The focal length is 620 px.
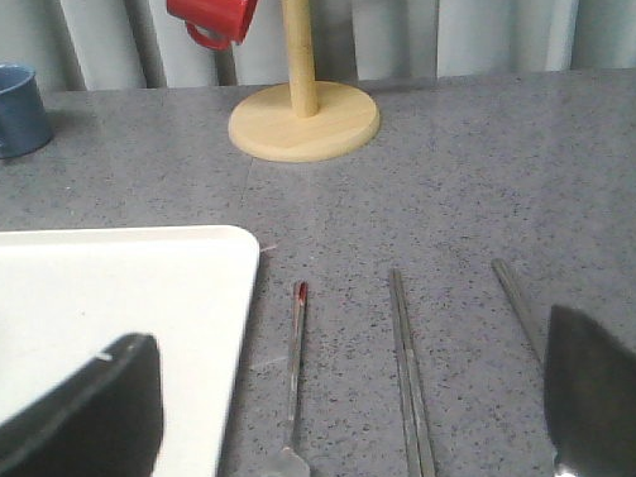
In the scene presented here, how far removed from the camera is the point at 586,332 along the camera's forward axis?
4.15 inches

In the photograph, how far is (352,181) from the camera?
528 millimetres

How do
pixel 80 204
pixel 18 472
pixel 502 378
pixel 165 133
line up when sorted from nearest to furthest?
pixel 18 472 < pixel 502 378 < pixel 80 204 < pixel 165 133

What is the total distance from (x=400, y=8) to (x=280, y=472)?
49.8cm

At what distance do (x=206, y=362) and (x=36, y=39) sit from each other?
0.495 m

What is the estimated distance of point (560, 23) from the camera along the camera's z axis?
0.642 meters

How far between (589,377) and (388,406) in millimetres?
263

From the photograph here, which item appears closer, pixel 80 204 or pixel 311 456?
pixel 311 456

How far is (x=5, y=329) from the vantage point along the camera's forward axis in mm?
419

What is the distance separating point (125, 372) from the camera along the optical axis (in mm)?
101

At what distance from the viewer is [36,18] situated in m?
0.686

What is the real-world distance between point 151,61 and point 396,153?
1.073ft

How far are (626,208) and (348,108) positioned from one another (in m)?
0.269

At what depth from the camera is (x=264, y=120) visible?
1.965 ft

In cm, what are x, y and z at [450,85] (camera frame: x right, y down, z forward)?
(14.3, -16.5, 66.0)

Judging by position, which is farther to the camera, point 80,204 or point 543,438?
point 80,204

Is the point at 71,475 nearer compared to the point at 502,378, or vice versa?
the point at 71,475

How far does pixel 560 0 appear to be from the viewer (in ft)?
2.064

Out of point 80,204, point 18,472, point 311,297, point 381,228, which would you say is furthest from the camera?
point 80,204

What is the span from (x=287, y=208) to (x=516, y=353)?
0.710 ft

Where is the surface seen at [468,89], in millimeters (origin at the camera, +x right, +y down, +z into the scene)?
(160, -158, 649)

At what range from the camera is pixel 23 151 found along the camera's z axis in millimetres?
605

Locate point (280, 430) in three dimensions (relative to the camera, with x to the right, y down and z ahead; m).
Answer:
(-0.020, 0.103, 0.345)
